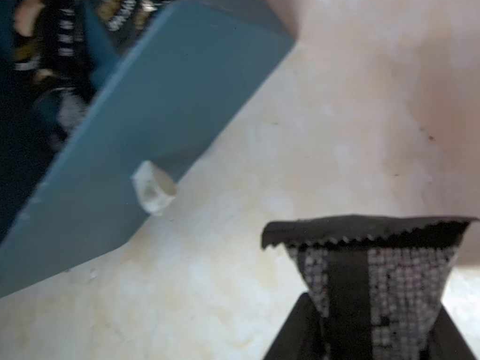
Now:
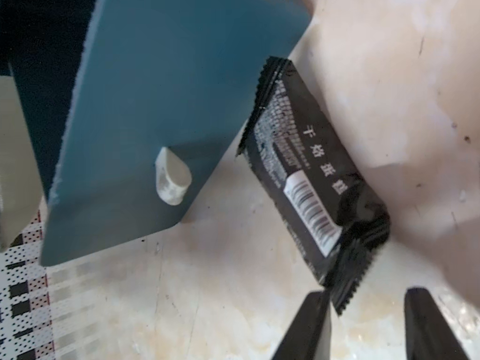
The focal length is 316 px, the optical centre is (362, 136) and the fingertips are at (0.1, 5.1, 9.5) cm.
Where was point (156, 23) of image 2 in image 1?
[185, 51]
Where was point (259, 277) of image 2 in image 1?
[239, 277]
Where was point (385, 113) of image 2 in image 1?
[366, 122]
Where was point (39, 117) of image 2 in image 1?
out of view
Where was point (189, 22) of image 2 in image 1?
[210, 49]
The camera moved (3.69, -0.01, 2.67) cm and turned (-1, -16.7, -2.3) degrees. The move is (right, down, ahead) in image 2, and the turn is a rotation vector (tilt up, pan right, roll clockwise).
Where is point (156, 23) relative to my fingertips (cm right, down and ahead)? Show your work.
Match in image 1: (185, 51)
Lens distortion: small
With the camera's turn undone = (185, 51) rotated by (1, 16.7, 2.3) degrees = (294, 50)
Shift in x = 294 − 156 = 138 px
Pixels from centre = 294 − 362 = -68 px
Depth = (focal length × move right − pixels from centre × move ahead) / shift = (316 × 3.69 − (-68) × 2.67) / 138 = (1166.04 − (-181.56)) / 138 = 1347.6 / 138 = 9.8 cm
Right of the camera ≈ -6.4 cm
Down from the camera ≈ -3.3 cm
From the fingertips = (right, down, depth) − fingertips = (-6.4, -3.3, 9.8) − (0.1, 5.1, 9.5) = (-6.5, -8.4, 0.3) cm
Between the fingers? no
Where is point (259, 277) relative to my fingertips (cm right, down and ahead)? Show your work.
Match in image 1: (239, 277)
Lens distortion: small
With the camera's turn undone = (239, 277) rotated by (1, 16.7, 2.3) degrees = (332, 258)
Shift in x = 332 − 259 = 73 px
Pixels from centre = 332 − 362 = -30 px
Depth = (focal length × move right − pixels from centre × move ahead) / shift = (316 × 3.69 − (-30) × 2.67) / 73 = (1166.04 − (-80.1)) / 73 = 1246.14 / 73 = 17.1 cm
Right of the camera ≈ -5.6 cm
Down from the camera ≈ 7.1 cm
From the fingertips = (right, down, depth) − fingertips = (-5.6, 7.1, 17.1) − (0.1, 5.1, 9.5) = (-5.7, 2.0, 7.6) cm
Between the fingers? no
